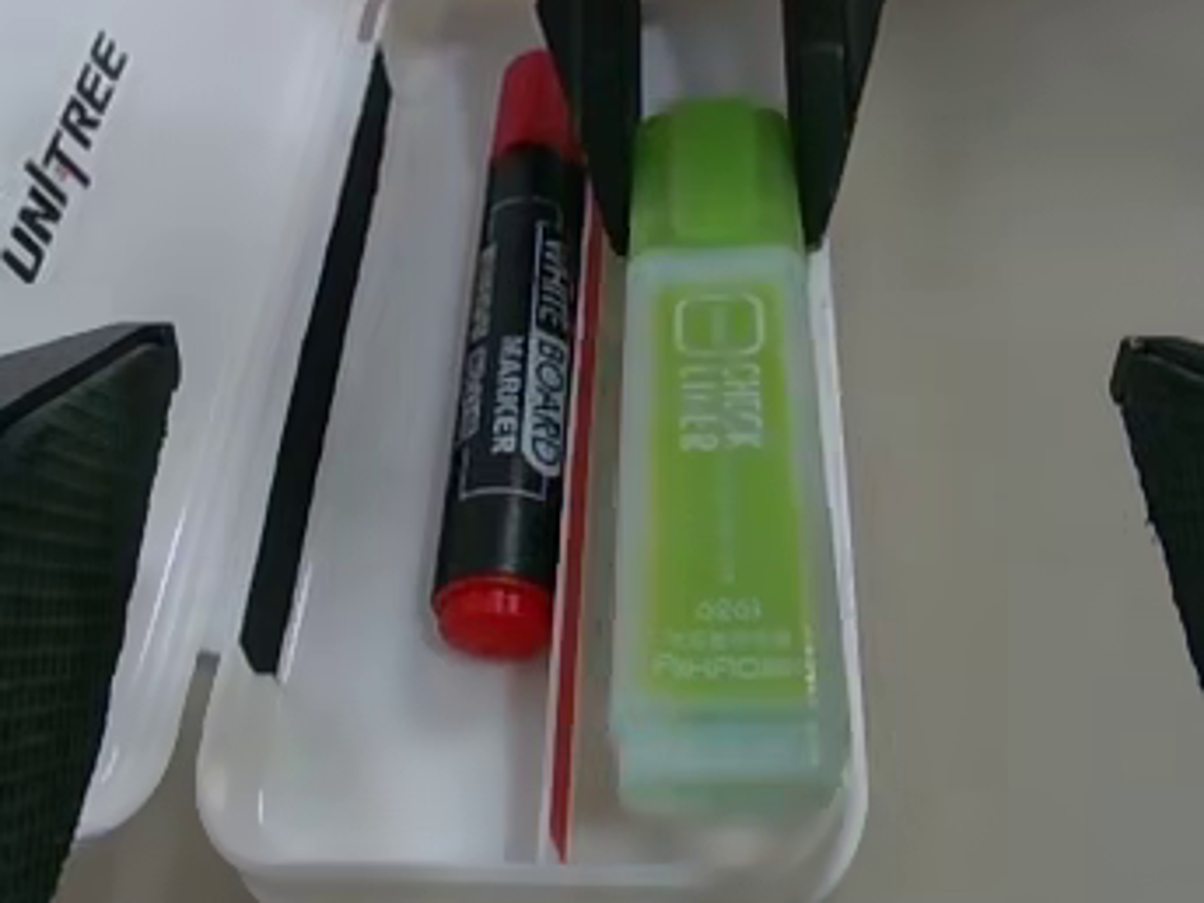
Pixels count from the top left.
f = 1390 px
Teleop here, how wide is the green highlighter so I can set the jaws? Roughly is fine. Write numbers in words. Three centimetres
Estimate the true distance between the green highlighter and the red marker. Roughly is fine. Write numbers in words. Five centimetres
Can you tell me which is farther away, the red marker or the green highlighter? The red marker
